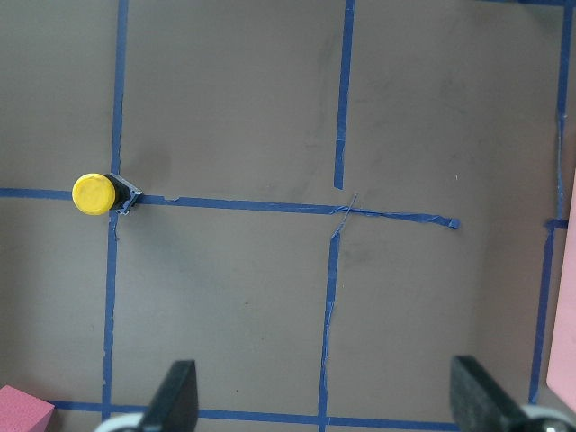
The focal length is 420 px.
Q1. Where along the depth axis is the surface at (140, 89), counting from the camera (centimeters)? Answer in a sentence.
A1. The distance between the lens and the surface at (140, 89) is 44.7 cm.

Q2. Give the depth of the surface at (206, 328) relative to the camera. [centimeters] Answer in a sentence.
A2. The camera depth at the surface at (206, 328) is 45.8 cm.

Q3. Please determine how far apart the surface at (521, 401) and the surface at (206, 328) are. [centimeters] Answer in a sentence.
A3. The surface at (521, 401) and the surface at (206, 328) are 35.7 cm apart.

Q4. What's the range from the camera to the surface at (483, 249) (centimeters)? Answer in a sentence.
A4. The surface at (483, 249) appears at a camera distance of 45.3 cm.

Q5. Quick sanity check: the surface at (346, 318) more than 110 cm out from the camera? Yes or no?
A5. no

Q6. What depth does the camera see the surface at (149, 204) at (centimeters)? Answer in a sentence.
A6. Measured from the camera, the surface at (149, 204) is 45.3 cm away.

Q7. 100 cm — is the surface at (521, 401) closer than that to the camera? Yes or no?
A7. yes

Q8. Tell me how far into the scene the surface at (531, 145) sits, measured from the camera. [centimeters] Answer in a sentence.
A8. The surface at (531, 145) sits 44.8 cm from the camera.

